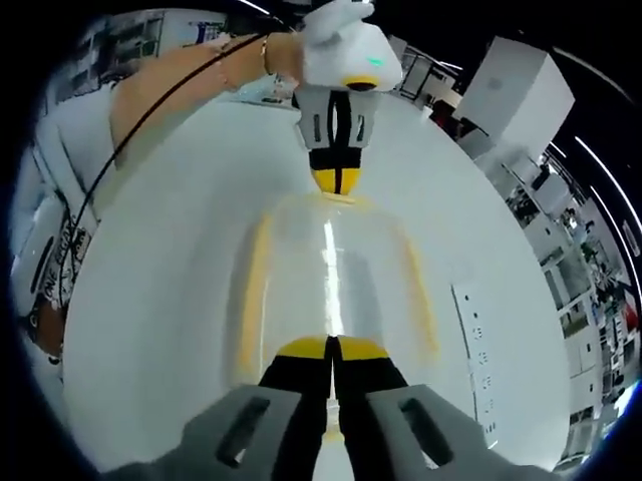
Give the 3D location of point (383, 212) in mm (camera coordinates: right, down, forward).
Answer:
(88, -52, 348)

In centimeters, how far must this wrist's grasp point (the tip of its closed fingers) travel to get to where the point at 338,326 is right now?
9.1

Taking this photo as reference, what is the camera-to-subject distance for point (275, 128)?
0.433m

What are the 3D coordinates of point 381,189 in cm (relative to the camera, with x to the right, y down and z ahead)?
(9.6, -10.3, 39.0)

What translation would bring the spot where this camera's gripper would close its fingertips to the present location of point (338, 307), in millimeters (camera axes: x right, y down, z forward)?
(-4, 14, 98)

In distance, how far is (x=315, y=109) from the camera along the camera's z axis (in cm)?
16.5

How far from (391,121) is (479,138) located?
998 millimetres

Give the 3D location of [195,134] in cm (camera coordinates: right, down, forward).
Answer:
(-30.1, -24.1, 35.0)

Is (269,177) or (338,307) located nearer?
(338,307)

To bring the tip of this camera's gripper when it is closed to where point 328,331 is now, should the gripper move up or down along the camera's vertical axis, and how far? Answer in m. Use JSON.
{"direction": "down", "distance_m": 0.035}

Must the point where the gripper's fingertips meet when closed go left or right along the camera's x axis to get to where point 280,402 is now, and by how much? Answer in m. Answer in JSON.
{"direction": "left", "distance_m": 0.027}

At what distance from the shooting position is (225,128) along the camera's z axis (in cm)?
38.7

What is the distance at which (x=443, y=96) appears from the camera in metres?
4.634

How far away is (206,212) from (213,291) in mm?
114

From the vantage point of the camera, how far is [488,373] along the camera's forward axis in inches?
8.34

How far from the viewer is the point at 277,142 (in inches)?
15.54

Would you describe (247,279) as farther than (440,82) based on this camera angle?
No

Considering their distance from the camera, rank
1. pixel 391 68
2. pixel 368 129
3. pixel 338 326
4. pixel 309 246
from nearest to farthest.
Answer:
1. pixel 391 68
2. pixel 368 129
3. pixel 338 326
4. pixel 309 246

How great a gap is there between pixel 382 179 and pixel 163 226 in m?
0.399

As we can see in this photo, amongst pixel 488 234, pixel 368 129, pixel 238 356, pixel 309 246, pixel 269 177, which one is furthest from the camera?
pixel 488 234

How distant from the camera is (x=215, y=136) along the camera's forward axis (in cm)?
35.9

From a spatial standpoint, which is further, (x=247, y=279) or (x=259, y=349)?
(x=247, y=279)

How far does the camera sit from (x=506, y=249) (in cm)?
44.2

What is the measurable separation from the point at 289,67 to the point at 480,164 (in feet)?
8.974

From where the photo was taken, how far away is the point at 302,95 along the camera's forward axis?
15.4 centimetres

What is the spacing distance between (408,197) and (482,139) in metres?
1.388

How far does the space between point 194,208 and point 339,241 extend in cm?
20.8
